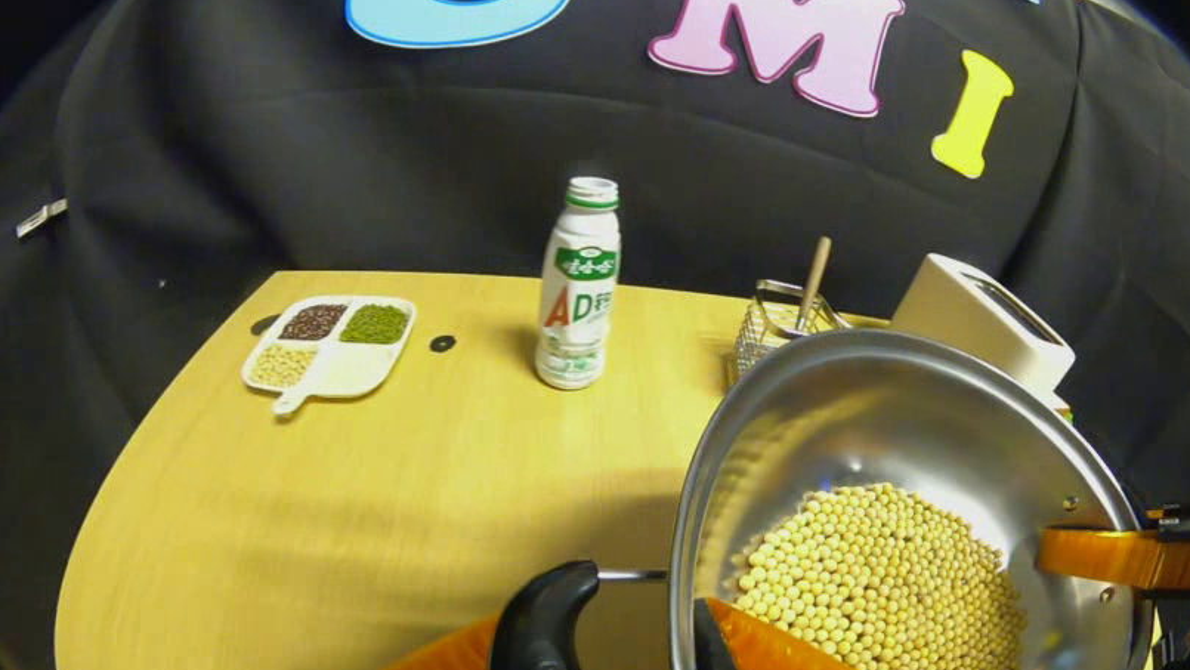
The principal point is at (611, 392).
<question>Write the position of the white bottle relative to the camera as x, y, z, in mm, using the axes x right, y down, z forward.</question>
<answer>(-24, -99, 357)</answer>
